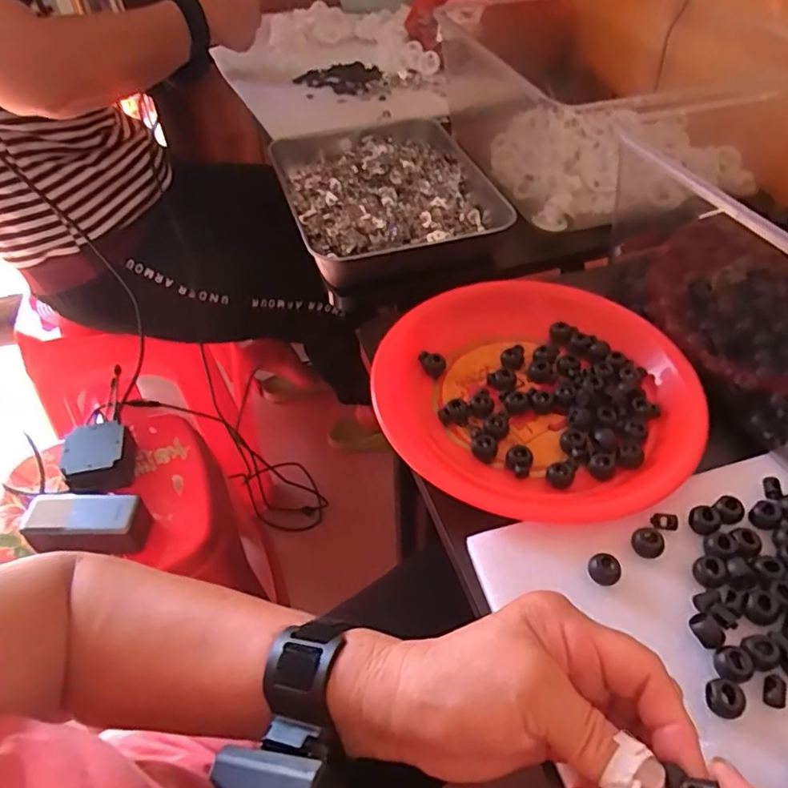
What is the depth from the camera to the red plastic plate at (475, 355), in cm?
43.8
